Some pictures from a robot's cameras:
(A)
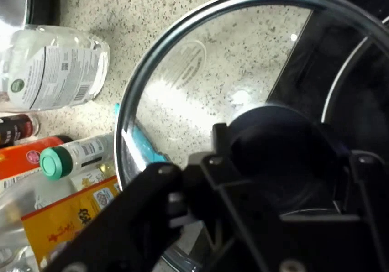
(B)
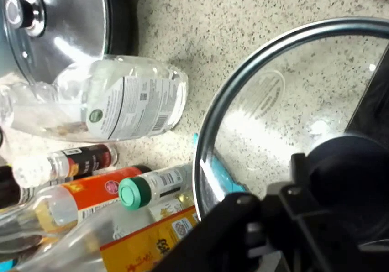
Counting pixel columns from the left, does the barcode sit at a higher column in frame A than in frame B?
no
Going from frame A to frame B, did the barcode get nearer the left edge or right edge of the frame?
right edge
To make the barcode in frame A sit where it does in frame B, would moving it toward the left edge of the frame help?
no
